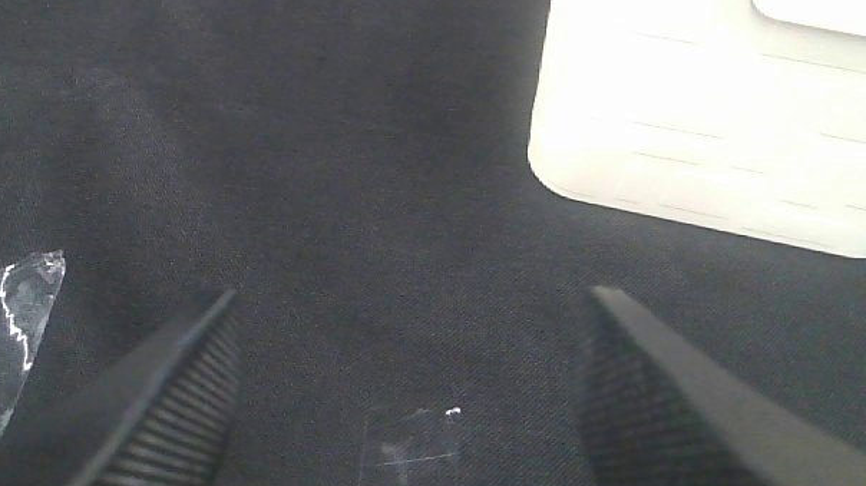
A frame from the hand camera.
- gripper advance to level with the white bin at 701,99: 22.8 cm
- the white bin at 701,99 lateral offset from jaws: Right: 14.5 cm
